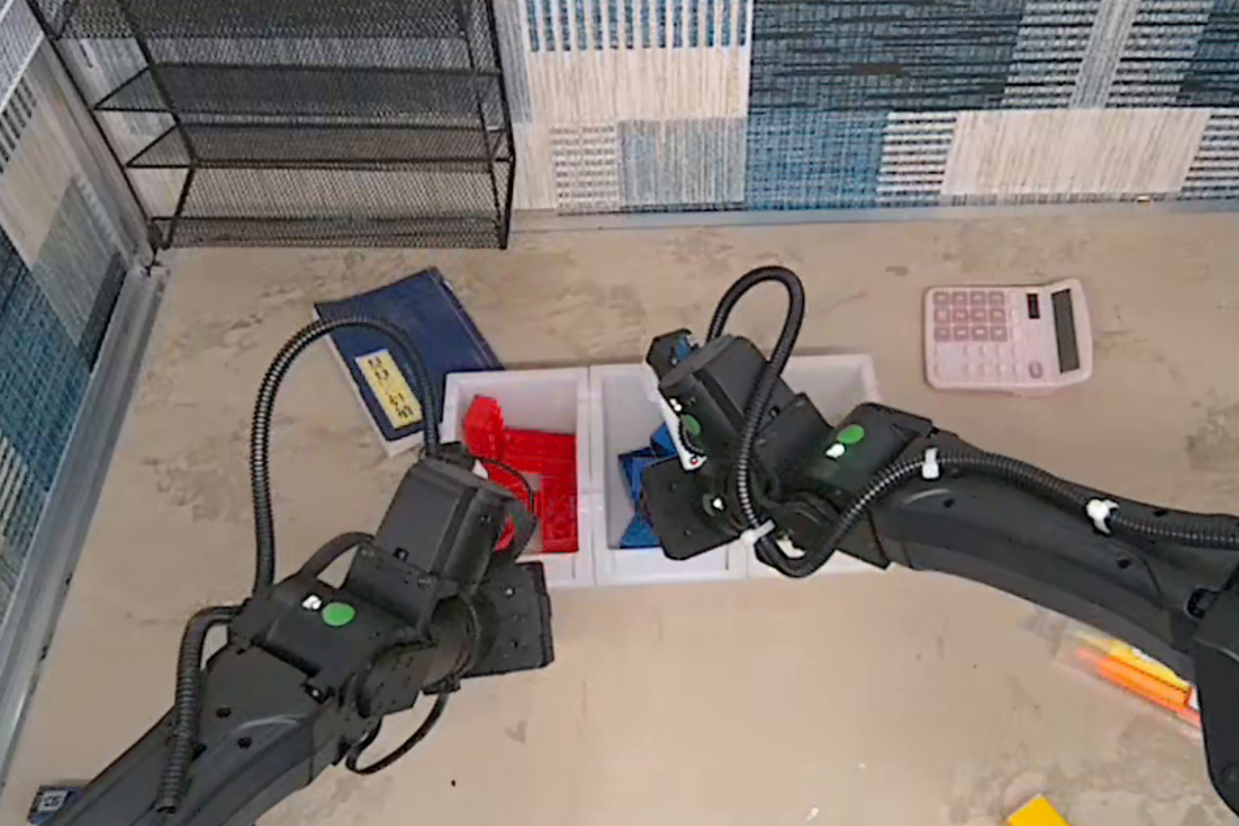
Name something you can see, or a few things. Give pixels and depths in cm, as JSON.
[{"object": "black wire shelf rack", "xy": [268, 68], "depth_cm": 111.4}]
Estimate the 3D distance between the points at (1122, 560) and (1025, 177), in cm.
78.7
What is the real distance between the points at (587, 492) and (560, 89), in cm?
42.5
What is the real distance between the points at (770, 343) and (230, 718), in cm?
69.4
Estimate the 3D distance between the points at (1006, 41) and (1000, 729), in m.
0.62
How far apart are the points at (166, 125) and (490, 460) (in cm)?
46.1
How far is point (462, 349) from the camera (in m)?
1.11
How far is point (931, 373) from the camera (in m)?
1.09
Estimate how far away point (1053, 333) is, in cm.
108.9
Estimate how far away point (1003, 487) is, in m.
0.59
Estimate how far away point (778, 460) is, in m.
0.68
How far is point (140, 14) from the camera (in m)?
1.06
